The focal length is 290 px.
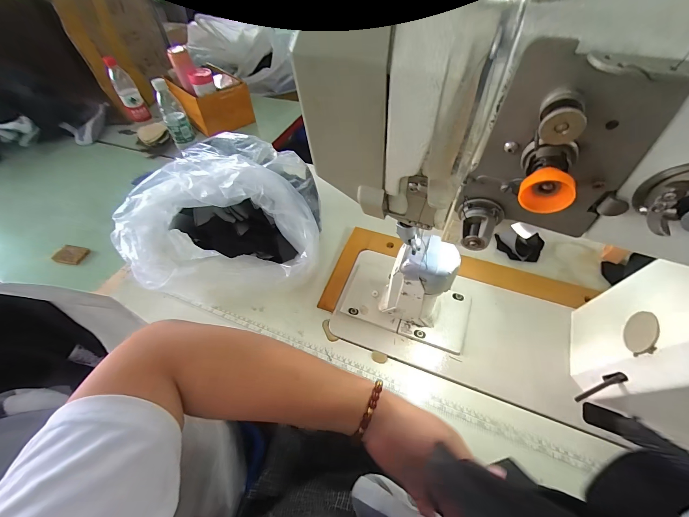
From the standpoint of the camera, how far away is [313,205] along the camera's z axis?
578mm

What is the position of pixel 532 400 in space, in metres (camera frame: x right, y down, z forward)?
(0.262, 0.198, 0.403)

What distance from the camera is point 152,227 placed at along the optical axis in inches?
19.54

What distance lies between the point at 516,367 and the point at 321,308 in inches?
12.44

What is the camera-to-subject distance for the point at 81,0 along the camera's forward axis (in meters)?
0.96

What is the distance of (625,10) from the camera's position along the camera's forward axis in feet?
0.38

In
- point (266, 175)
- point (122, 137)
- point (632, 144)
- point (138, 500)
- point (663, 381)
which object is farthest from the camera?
point (122, 137)

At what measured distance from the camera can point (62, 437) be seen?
18.5 cm

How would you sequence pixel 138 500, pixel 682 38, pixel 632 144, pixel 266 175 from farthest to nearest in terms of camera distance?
1. pixel 266 175
2. pixel 138 500
3. pixel 632 144
4. pixel 682 38

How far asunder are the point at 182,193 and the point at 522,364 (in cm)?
58.3

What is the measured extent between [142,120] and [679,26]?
1.32 m

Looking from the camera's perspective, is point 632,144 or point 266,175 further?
point 266,175

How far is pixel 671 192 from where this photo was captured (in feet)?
0.46

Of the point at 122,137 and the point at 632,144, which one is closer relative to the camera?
the point at 632,144

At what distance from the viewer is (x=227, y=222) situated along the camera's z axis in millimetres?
508

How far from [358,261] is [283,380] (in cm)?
30.9

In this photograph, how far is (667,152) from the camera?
5.43 inches

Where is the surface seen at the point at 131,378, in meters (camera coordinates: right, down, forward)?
(-0.173, 0.097, 0.235)

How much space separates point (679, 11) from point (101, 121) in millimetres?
1486

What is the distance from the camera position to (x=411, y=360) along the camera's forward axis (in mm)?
449

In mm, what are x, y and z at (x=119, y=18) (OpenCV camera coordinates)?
(-861, -919, 1107)

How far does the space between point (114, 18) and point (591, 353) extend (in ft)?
5.66
